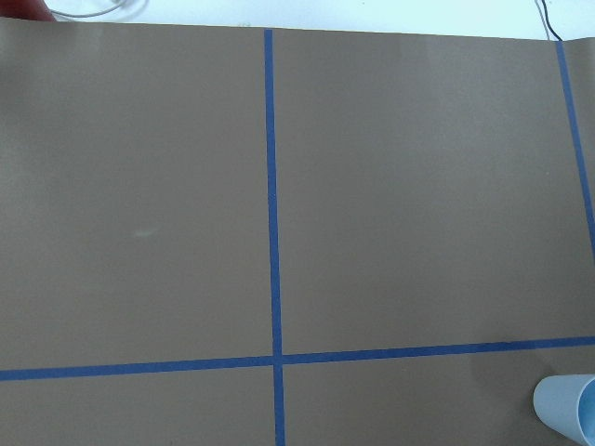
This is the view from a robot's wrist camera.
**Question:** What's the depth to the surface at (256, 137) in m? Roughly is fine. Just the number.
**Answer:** 0.52

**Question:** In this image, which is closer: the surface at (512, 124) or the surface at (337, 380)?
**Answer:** surface at (337, 380)

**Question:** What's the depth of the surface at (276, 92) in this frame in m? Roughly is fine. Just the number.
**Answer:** 0.54

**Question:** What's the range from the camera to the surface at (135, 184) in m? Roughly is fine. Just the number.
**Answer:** 0.49

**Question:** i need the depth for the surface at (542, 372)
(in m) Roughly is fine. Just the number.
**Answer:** 0.51

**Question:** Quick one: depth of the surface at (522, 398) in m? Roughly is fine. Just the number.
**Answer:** 0.50

